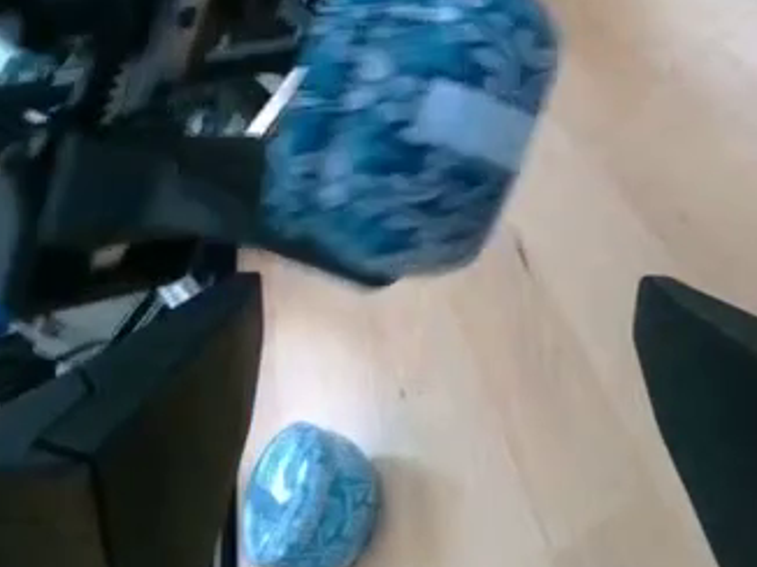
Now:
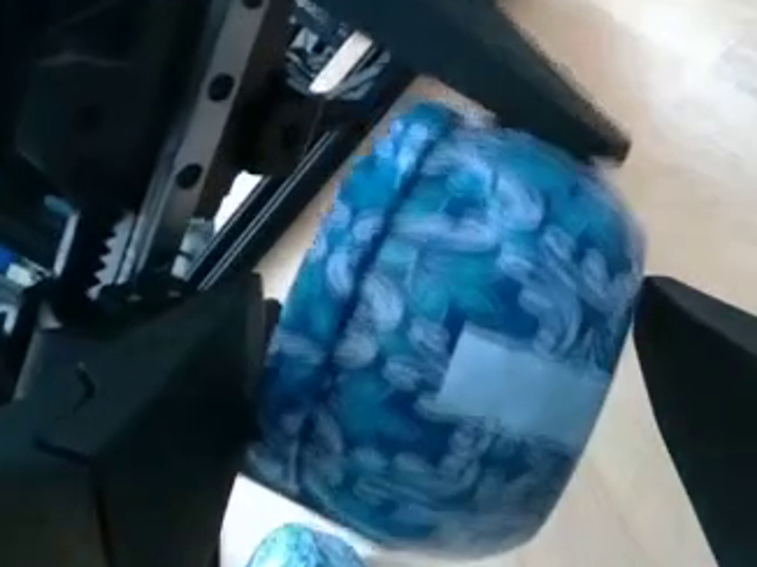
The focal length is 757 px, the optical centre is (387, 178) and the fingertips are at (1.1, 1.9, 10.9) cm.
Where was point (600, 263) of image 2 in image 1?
[531, 37]
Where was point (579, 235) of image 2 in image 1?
[516, 18]
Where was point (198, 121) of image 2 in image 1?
out of view
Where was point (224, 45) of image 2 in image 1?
out of view
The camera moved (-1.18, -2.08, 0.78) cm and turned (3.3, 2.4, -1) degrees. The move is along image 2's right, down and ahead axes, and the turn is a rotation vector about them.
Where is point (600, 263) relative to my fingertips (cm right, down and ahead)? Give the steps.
In image 1: (531, 37)
Lens distortion: small
Without the rotation = (531, 37) rotated by (-3.3, -2.4, 1) degrees = (499, 85)
Parallax in y = 85 − 263 = -178 px
Pixels from centre = 85 − 178 = -93 px
Depth = (focal length × move down − pixels from centre × move ahead) ÷ parallax = (757 × (-2.08) − (-93) × 0.78) ÷ (-178) = (-1574.56 − (-72.54)) ÷ (-178) = -1502.02 ÷ (-178) = 8.4 cm
Right of the camera = (x − centre x) × depth ÷ focal length = (600 − 387) × 8.4 ÷ 757 = 2.4 cm
Down from the camera = (y − centre y) × depth ÷ focal length = (263 − 178) × 8.4 ÷ 757 = 0.9 cm
Offset = (right, down, depth) − fingertips = (2.4, 0.9, 8.4) − (1.1, 1.9, 10.9) = (1.3, -1.0, -2.5) cm
Would closing now pinch that exact spot? maybe
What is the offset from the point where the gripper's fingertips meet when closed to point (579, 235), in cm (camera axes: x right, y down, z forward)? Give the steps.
In image 1: (516, 18)
Lens distortion: small
Without the rotation = (516, 18) rotated by (-3.3, -2.4, 1) degrees = (485, 66)
Parallax in y = 66 − 235 = -169 px
Pixels from centre = 66 − 178 = -112 px
Depth = (focal length × move down − pixels from centre × move ahead) ÷ parallax = (757 × (-2.08) − (-112) × 0.78) ÷ (-169) = (-1574.56 − (-87.36)) ÷ (-169) = -1487.2 ÷ (-169) = 8.8 cm
Right of the camera = (x − centre x) × depth ÷ focal length = (579 − 387) × 8.8 ÷ 757 = 2.2 cm
Down from the camera = (y − centre y) × depth ÷ focal length = (235 − 178) × 8.8 ÷ 757 = 0.7 cm
Offset = (right, down, depth) − fingertips = (2.2, 0.7, 8.8) − (1.1, 1.9, 10.9) = (1.1, -1.2, -2.1) cm
Would closing now pinch that exact spot? no
